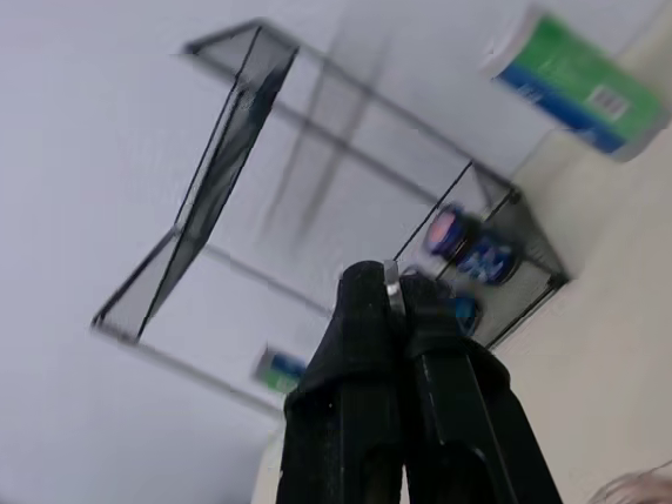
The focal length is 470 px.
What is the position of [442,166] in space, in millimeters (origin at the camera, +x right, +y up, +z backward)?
(132, 106, -578)

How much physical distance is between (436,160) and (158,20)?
369mm

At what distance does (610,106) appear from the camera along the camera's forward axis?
357mm

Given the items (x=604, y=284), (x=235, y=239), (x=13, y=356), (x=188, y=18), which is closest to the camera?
(x=604, y=284)

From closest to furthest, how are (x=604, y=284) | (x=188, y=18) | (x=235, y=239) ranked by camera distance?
1. (x=604, y=284)
2. (x=188, y=18)
3. (x=235, y=239)

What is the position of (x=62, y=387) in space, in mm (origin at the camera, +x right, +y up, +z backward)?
(-552, -274, -930)

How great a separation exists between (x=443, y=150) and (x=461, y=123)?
0.037 metres

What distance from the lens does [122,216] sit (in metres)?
0.709

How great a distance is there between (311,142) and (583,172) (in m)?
0.317

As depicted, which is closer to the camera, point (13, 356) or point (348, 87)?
point (348, 87)

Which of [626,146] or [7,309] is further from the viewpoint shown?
[7,309]

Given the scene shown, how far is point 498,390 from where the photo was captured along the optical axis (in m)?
0.068

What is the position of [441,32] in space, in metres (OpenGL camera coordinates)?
(0.114, 0.238, -0.506)

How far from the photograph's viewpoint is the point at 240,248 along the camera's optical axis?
0.716m

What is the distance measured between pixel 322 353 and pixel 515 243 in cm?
40.2

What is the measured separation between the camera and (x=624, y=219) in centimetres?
35.8

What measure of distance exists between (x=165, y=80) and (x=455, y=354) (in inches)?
24.03

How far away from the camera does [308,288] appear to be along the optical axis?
72.5cm

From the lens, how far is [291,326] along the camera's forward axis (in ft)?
2.533

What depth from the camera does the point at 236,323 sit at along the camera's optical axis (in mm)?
791

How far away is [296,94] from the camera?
0.567 metres

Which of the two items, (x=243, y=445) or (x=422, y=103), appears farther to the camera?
(x=243, y=445)

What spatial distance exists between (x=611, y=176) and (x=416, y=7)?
0.267m
